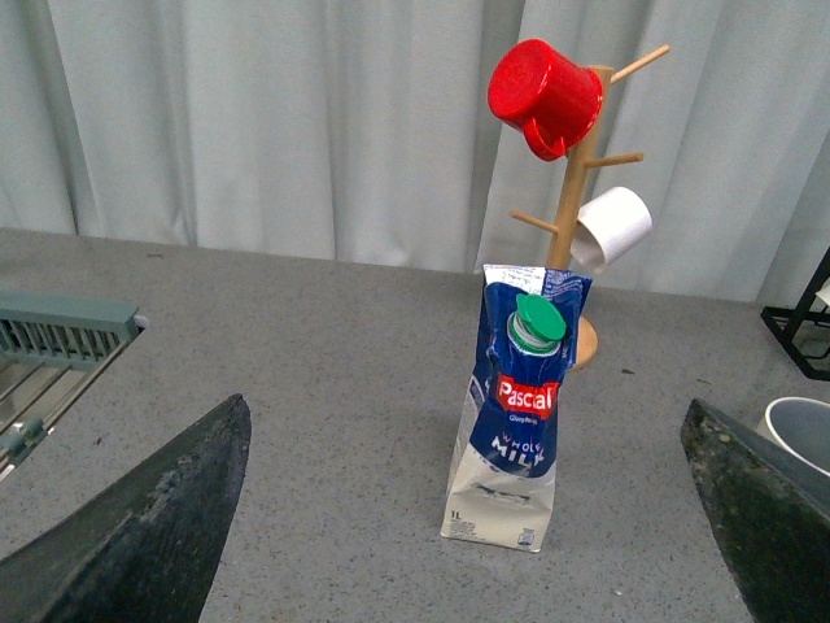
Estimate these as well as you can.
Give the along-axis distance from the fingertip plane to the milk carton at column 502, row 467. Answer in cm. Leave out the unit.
14.2
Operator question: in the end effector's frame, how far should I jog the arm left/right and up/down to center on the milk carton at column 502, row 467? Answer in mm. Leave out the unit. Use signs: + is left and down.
[-42, 161]
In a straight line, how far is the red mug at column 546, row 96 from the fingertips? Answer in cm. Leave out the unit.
36.4
